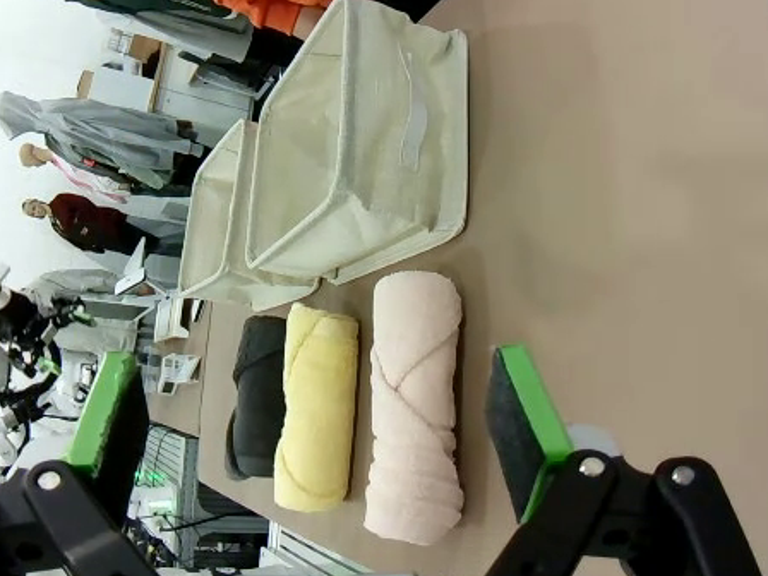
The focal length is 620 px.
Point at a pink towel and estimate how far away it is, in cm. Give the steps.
Location: (412, 405)
Edge pixels: (370, 406), (454, 410)
Size in the image = sqrt((454 - 370)**2 + (410 - 406)**2) = 84 px
Actual size ~ 6.8 cm
Depth = focal length * actual size / size in the image = 620 * 6.8 / 84 = 50.2 cm
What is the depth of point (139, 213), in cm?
501.5
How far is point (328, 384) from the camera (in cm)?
62.6
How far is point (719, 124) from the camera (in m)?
0.31
